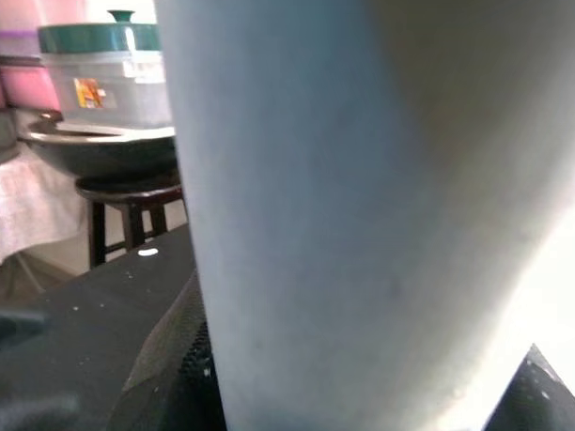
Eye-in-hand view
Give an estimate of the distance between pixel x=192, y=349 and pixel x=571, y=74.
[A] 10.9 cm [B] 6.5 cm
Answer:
B
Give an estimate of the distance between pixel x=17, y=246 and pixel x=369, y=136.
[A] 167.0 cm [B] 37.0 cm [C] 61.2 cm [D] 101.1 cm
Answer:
D
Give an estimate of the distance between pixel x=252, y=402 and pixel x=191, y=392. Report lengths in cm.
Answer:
1.0 cm
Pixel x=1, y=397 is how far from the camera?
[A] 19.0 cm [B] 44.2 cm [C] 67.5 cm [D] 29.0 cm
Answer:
D
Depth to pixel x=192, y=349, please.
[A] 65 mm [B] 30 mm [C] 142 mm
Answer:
A
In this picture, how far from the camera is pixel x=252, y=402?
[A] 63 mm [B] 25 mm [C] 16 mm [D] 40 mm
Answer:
A
